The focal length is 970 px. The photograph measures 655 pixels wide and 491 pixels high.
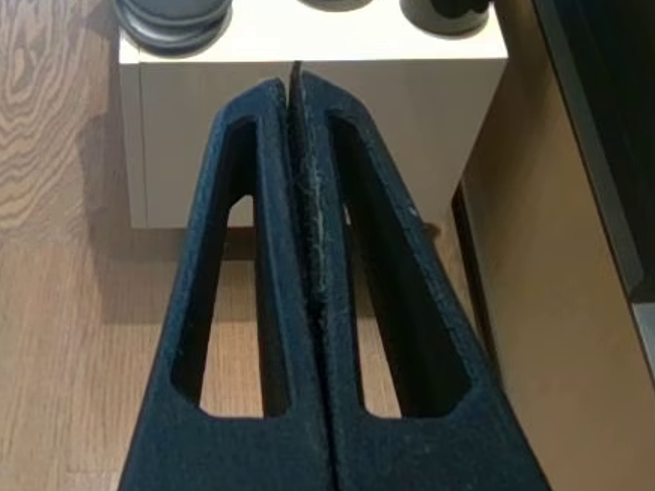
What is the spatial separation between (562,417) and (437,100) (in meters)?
0.341

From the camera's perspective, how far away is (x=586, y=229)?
0.948 metres

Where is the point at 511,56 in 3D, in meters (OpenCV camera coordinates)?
(0.204, -0.217, 1.116)

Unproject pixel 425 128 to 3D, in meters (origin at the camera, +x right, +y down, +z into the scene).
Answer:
(0.100, -0.127, 1.047)

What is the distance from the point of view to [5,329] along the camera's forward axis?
1173mm

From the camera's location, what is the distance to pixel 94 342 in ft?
3.867

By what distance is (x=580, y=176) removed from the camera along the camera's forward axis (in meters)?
0.948

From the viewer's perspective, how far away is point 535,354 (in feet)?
3.544

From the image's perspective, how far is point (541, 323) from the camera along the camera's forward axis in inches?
42.02

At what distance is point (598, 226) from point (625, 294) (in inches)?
3.09

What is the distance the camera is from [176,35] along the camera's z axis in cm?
89.8

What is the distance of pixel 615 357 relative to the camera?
2.962 ft

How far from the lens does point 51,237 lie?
1.246 metres

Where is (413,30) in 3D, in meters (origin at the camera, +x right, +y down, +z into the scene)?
(0.082, -0.215, 0.964)
